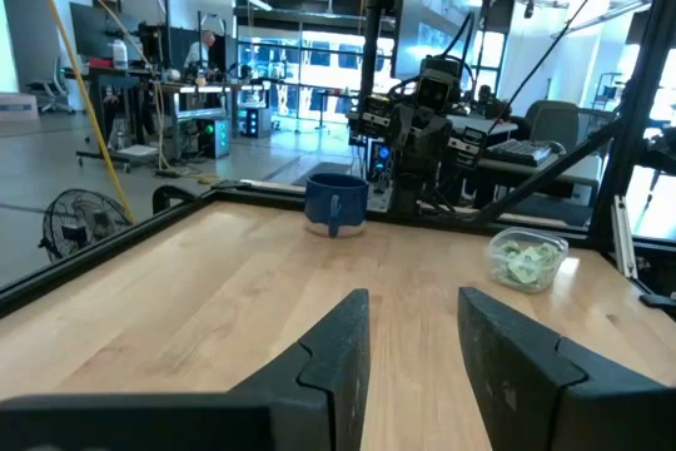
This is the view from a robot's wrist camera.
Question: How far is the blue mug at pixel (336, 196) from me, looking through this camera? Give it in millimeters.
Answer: 622mm

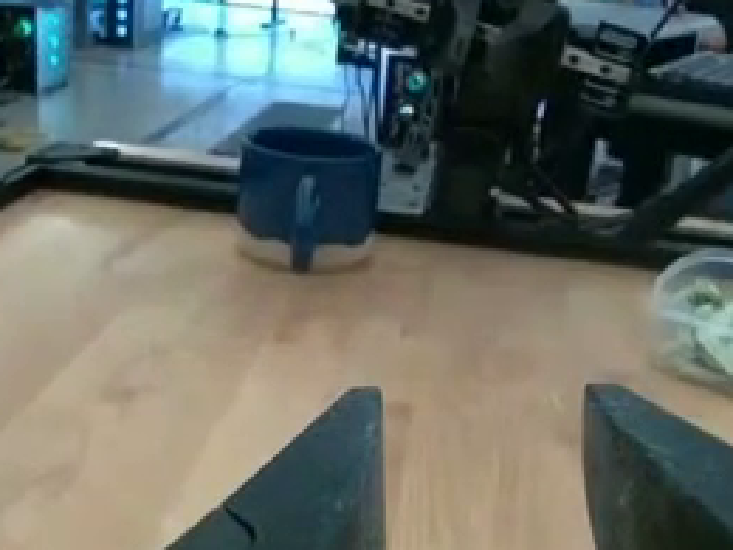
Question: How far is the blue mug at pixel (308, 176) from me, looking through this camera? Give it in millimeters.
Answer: 622mm

